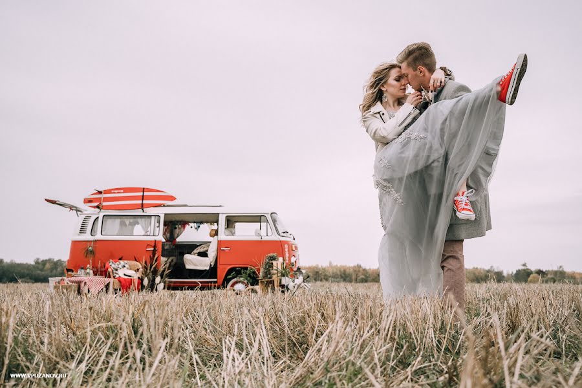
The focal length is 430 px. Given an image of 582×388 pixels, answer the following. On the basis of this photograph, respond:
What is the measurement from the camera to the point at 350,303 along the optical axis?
2223 millimetres

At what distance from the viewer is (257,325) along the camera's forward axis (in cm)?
200

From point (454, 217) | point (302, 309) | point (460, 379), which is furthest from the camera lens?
point (454, 217)

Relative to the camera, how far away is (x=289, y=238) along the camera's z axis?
9.63 m

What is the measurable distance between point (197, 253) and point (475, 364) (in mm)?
9634

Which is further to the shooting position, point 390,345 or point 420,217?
point 420,217

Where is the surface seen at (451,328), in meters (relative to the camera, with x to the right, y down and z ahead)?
(0.65, 0.55, 1.75)

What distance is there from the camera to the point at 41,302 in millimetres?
2748

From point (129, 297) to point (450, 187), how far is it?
7.25 ft

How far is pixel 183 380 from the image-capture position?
1348mm

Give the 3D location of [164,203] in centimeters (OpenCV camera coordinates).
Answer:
(-290, 22, 985)

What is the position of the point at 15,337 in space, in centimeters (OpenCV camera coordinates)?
(-105, 55, 163)

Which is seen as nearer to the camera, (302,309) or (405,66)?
(302,309)

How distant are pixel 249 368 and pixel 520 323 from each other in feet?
4.65

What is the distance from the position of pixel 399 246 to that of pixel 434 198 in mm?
476

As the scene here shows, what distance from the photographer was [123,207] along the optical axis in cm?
970

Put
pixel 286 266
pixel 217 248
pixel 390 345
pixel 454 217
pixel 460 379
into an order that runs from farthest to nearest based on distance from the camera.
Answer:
pixel 217 248, pixel 286 266, pixel 454 217, pixel 390 345, pixel 460 379

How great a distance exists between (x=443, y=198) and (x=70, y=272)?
29.6 feet

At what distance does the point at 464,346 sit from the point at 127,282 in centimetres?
719

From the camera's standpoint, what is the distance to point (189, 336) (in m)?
1.84

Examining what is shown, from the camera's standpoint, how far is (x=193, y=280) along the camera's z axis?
9398 mm

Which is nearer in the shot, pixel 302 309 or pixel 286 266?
pixel 302 309

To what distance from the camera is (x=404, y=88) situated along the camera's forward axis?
3.33 meters
